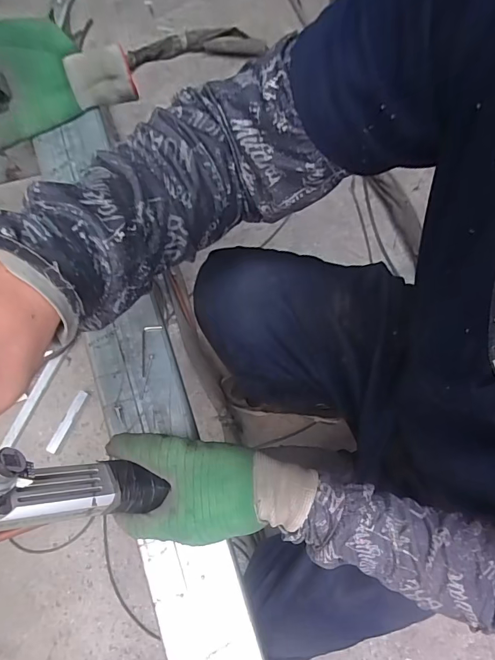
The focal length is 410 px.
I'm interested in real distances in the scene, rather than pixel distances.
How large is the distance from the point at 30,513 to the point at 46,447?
0.636 m

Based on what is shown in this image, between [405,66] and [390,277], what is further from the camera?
[390,277]

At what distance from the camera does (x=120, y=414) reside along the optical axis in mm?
386

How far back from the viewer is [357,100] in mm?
290

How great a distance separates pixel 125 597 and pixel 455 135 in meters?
0.814

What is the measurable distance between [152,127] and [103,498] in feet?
0.833

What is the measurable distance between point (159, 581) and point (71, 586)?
527 mm

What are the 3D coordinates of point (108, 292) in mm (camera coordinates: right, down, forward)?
(-85, -13, 263)

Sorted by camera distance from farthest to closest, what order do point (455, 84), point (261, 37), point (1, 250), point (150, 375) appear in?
1. point (261, 37)
2. point (150, 375)
3. point (455, 84)
4. point (1, 250)

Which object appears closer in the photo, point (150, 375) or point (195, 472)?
point (195, 472)

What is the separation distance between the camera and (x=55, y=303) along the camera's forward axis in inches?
8.31

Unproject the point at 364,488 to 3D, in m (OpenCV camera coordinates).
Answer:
(0.094, 0.133, 0.304)

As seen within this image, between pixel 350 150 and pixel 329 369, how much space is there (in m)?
0.236

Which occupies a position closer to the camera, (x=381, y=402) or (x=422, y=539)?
(x=422, y=539)

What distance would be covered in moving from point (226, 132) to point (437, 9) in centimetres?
13.7

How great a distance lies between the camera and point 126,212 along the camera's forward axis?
0.873 ft

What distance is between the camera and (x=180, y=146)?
1.059 feet

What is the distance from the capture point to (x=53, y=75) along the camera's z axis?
0.545 metres

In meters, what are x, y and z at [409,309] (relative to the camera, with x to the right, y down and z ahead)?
(0.188, -0.006, 0.505)

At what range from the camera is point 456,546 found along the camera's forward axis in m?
0.277

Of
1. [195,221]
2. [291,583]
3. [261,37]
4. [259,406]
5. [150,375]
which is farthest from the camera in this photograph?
[261,37]

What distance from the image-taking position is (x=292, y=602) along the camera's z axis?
1.492 ft

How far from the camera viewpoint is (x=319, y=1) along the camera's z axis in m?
1.570
